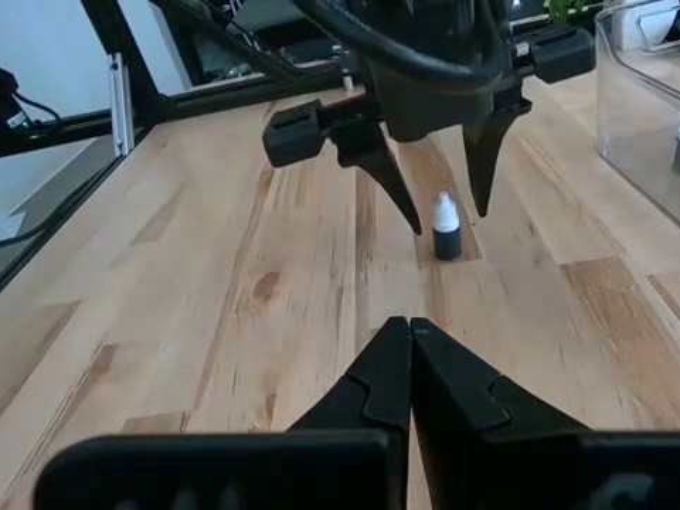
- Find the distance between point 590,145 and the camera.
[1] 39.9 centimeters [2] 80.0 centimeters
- 1
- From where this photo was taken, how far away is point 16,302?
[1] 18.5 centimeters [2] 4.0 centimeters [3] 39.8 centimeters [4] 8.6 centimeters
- 3
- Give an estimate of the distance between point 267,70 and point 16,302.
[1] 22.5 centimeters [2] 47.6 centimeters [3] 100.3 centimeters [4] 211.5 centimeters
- 2
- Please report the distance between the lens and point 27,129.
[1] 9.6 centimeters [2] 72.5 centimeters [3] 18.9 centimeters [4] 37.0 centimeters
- 2
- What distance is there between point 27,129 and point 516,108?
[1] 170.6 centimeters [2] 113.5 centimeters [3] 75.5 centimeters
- 3
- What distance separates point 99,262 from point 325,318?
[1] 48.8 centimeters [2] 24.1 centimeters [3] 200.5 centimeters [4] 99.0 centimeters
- 2
